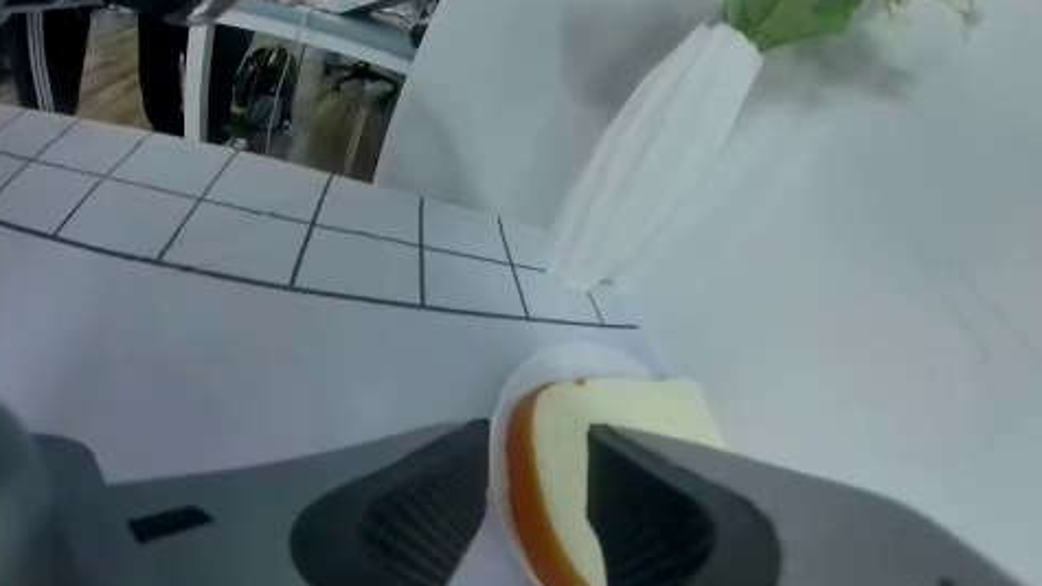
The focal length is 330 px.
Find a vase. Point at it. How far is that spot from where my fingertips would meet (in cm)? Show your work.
Where the fingertips would meet: pixel (518, 411), depth ≈ 10.7 cm
Vase: pixel (661, 163), depth ≈ 19.7 cm
Forward = object depth − fingertip depth = 19.7 − 10.7 = 9.0 cm
Right of the fingertips ≈ 8.4 cm
Down from the fingertips ≈ -11.1 cm
Distance = √(forward² + right² + down²) = √(9.0² + 8.4² + (-11.1)²) = 16.6 cm
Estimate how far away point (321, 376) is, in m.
0.119
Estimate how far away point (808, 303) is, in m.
0.168
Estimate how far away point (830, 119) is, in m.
0.167
